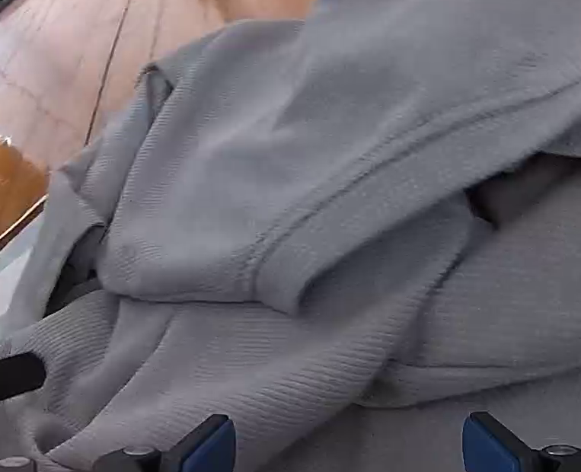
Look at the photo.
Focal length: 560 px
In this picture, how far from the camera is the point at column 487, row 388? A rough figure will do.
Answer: 182 mm.
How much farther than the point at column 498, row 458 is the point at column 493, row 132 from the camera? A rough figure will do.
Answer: 84 mm.
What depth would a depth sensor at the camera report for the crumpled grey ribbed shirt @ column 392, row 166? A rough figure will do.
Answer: 193 mm.
